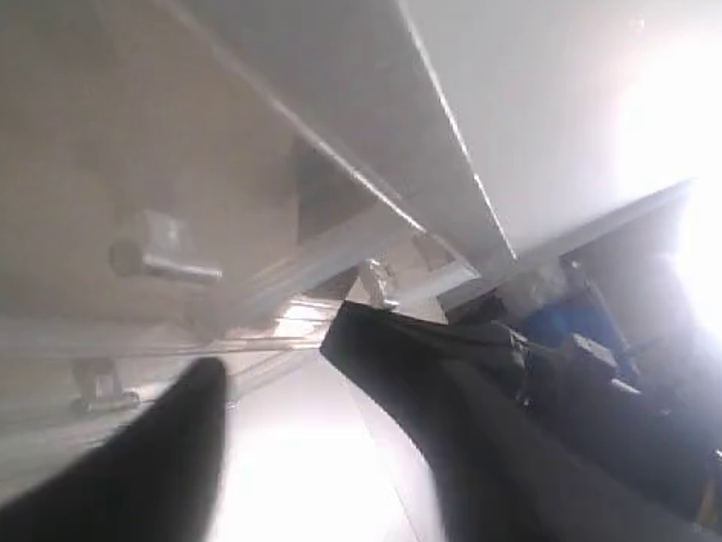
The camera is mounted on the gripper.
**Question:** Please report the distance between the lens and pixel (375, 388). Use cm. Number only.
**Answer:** 30.0

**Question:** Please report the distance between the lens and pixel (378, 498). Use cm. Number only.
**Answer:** 77.0

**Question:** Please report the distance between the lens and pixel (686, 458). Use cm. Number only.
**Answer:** 29.2

